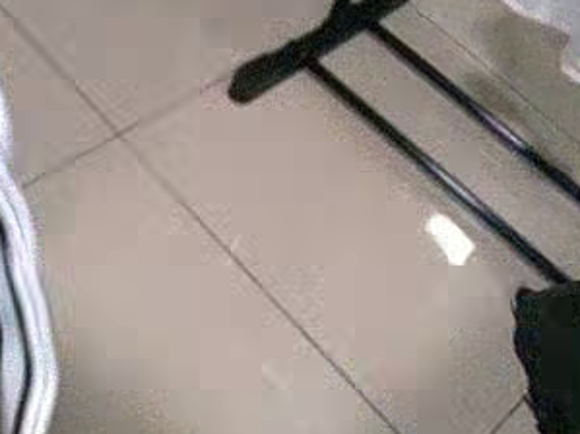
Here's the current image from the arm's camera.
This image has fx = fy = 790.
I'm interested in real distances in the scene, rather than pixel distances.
(1) Checking: how far is the spot at (x=76, y=61) from the spot at (x=291, y=372)?
Solution: Roughly 476 mm in a straight line.
(2) Depth to the spot at (x=272, y=371), please.
Solution: It's 829 mm away.
(3) Find the distance between the spot at (x=416, y=183) and the camera.
Solution: 1016 mm.
